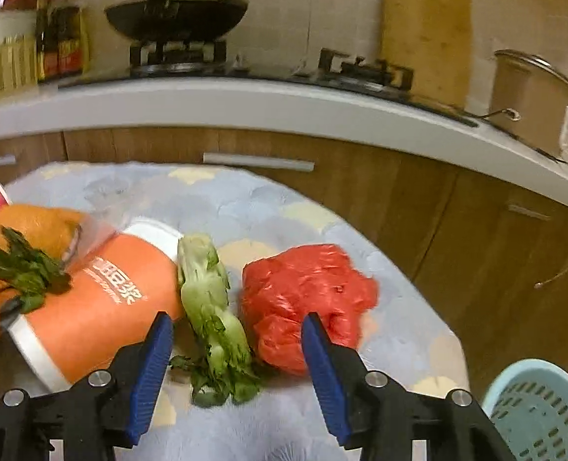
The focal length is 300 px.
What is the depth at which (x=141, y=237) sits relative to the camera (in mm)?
171

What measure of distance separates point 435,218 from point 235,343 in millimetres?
410

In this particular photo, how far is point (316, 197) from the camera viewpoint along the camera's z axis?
42.4 centimetres

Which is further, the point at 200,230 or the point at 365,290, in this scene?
the point at 200,230

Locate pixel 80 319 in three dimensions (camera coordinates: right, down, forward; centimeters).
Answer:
(-9.9, 4.4, 12.1)

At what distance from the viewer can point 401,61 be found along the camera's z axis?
29.54 inches

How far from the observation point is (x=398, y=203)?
432mm

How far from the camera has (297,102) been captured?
0.341 metres

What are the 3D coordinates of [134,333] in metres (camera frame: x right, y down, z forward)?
(-0.076, 0.053, 0.137)

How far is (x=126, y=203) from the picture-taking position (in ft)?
0.927

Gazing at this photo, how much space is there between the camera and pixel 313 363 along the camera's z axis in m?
0.101

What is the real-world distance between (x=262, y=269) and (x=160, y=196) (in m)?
0.178

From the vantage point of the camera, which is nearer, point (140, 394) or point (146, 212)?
point (140, 394)

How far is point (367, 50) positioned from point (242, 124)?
0.680 meters

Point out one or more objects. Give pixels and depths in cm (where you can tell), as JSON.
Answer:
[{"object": "pale blue basket", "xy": [546, 444]}, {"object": "crumpled red bag", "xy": [304, 297], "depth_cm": 16.0}, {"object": "green vegetable stalk", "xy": [213, 312], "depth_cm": 14.4}]

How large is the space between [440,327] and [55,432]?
25.2cm

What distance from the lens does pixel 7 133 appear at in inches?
12.58

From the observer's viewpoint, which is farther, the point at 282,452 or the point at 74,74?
the point at 74,74
